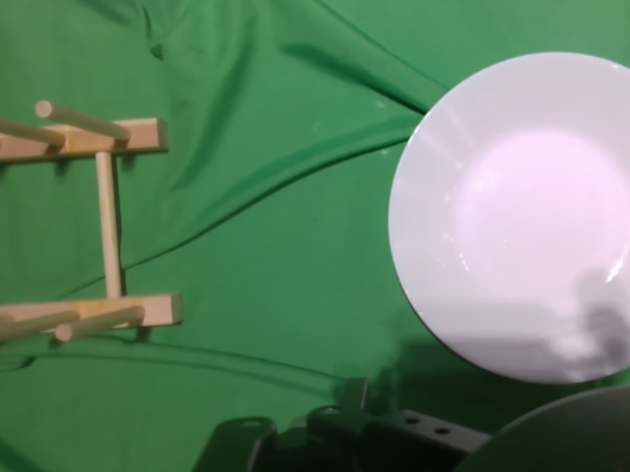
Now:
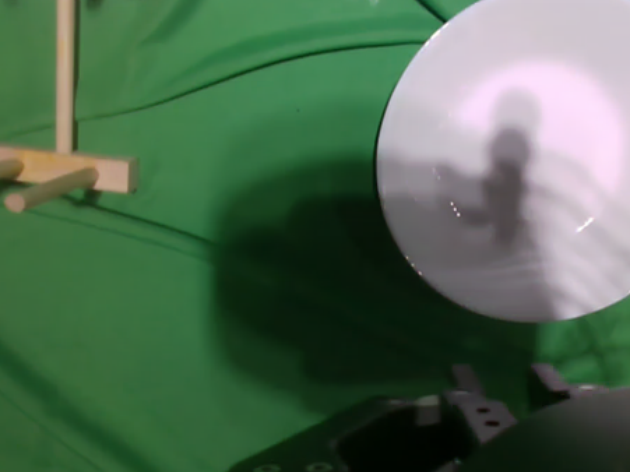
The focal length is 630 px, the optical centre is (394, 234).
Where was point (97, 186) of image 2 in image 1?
[145, 322]
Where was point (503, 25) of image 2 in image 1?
[481, 106]
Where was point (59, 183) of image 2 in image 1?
[107, 317]
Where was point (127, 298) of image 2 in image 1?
[184, 428]
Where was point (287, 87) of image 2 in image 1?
[300, 202]
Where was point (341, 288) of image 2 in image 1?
[384, 383]
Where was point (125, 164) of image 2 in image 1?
[167, 297]
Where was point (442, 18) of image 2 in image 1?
[422, 112]
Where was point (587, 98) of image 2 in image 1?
[579, 155]
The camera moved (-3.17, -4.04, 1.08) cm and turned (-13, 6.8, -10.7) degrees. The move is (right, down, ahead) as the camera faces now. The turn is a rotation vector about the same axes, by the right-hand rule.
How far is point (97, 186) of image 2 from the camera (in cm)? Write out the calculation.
Same point in image 1: (145, 322)
Lens distortion: small
With the camera's turn undone = (145, 322) rotated by (13, -6.8, 10.7) degrees = (54, 122)
Parallax in y = 122 − 186 = -64 px
Pixels from centre = 122 − 234 = -112 px
Depth = (focal length × move down − pixels from centre × move ahead) / parallax = (630 × (-4.04) − (-112) × 1.08) / (-64) = (-2545.2 − (-120.96)) / (-64) = -2424.24 / (-64) = 37.9 cm
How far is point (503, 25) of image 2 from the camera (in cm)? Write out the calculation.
Same point in image 1: (481, 106)
Lens distortion: small
With the camera's turn undone = (481, 106) rotated by (13, -6.8, 10.7) degrees = (447, -36)
Parallax in y = -36 − 25 = -61 px
Pixels from centre = -36 − 234 = -270 px
Depth = (focal length × move down − pixels from centre × move ahead) / parallax = (630 × (-4.04) − (-270) × 1.08) / (-61) = (-2545.2 − (-291.6)) / (-61) = -2253.6 / (-61) = 36.9 cm
